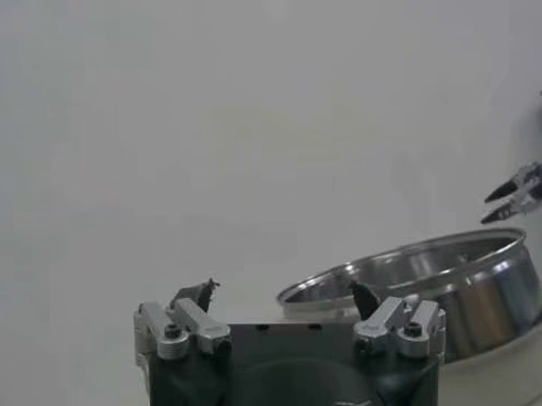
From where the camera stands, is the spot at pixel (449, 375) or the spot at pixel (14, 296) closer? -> Out of the spot at pixel (449, 375) and the spot at pixel (14, 296), closest to the camera is the spot at pixel (449, 375).
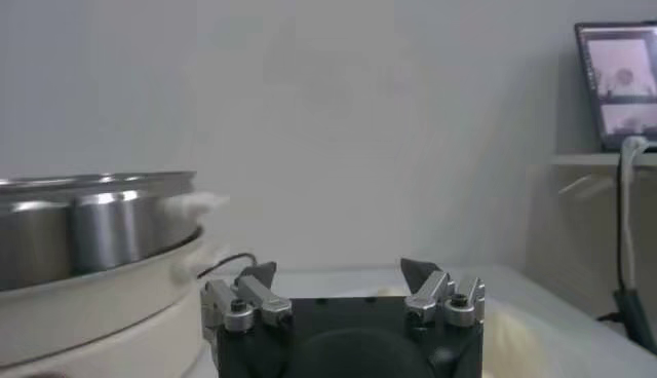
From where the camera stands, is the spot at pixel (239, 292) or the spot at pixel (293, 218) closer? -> Out of the spot at pixel (239, 292) and the spot at pixel (293, 218), closest to the camera is the spot at pixel (239, 292).
